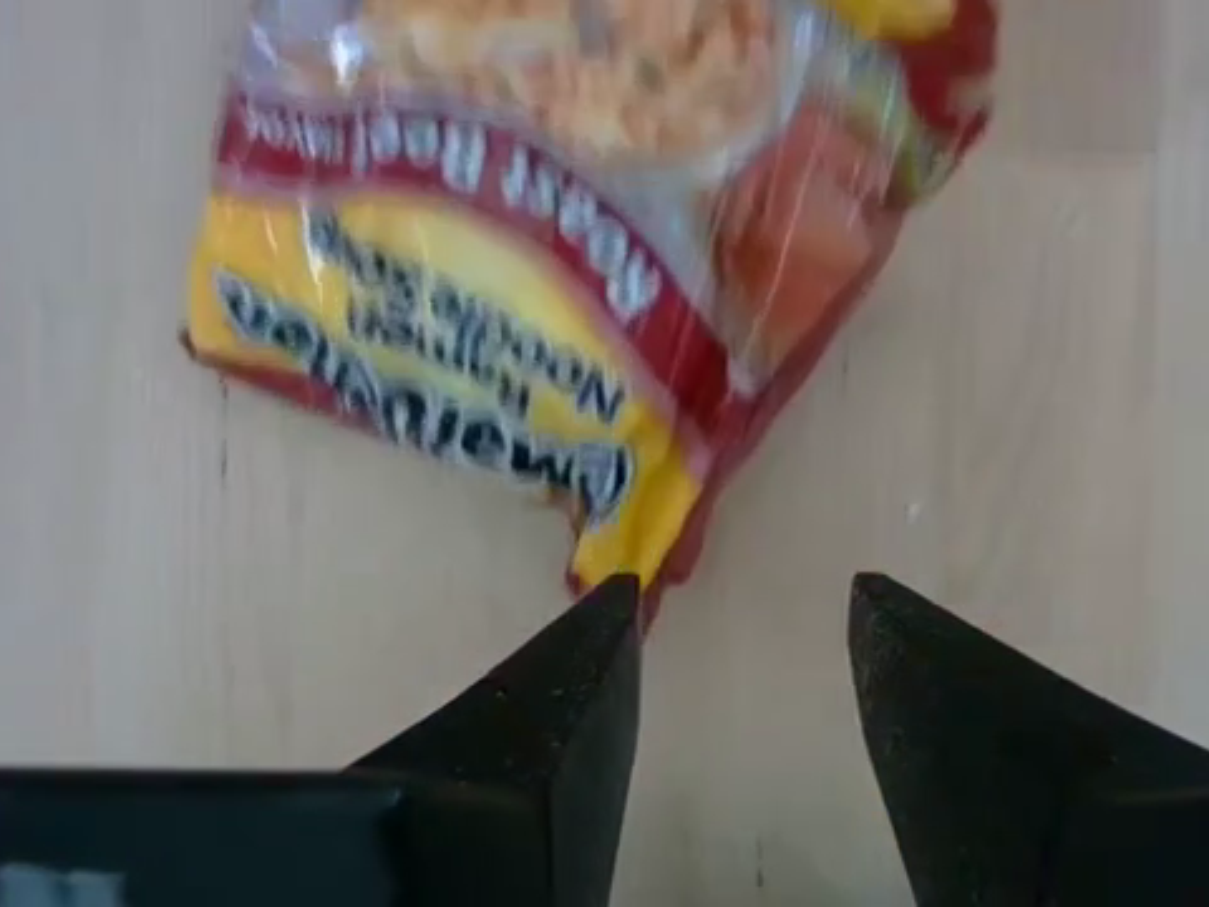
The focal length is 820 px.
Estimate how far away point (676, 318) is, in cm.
14.0
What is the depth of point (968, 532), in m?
0.184
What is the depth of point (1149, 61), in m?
0.187
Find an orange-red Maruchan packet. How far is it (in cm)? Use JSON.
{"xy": [562, 197], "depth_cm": 13.7}
